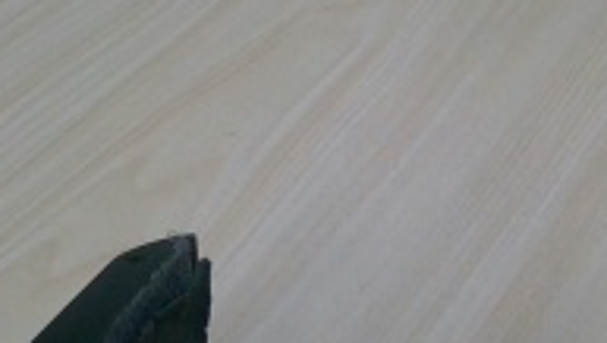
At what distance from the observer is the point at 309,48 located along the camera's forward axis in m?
0.26

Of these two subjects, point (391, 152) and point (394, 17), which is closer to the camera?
point (391, 152)

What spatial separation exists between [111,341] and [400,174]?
0.491 feet

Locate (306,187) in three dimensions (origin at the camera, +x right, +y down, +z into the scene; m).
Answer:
(0.002, 0.005, 0.215)

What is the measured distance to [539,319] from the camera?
0.577 feet

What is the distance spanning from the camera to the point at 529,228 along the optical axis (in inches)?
7.65

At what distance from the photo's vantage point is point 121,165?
23.0 cm

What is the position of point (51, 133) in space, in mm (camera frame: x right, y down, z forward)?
(-84, -12, 244)

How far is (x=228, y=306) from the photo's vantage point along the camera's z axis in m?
0.19

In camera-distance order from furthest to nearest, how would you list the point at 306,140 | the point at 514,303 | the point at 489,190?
1. the point at 306,140
2. the point at 489,190
3. the point at 514,303

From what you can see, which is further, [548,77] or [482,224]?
[548,77]

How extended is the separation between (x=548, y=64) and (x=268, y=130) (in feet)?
0.33

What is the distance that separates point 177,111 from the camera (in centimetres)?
24.3

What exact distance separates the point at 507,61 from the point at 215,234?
118 mm

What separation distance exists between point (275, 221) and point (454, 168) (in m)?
0.06

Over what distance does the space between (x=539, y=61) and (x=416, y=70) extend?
0.04 meters

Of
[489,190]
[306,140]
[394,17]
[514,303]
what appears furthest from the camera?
[394,17]

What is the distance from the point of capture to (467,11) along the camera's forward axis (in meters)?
0.26

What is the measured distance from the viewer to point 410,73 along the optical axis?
24.1 cm

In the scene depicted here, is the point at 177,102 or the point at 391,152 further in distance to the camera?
the point at 177,102

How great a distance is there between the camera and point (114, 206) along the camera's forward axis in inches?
8.65

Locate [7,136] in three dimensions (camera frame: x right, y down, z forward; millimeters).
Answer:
(-99, -11, 245)
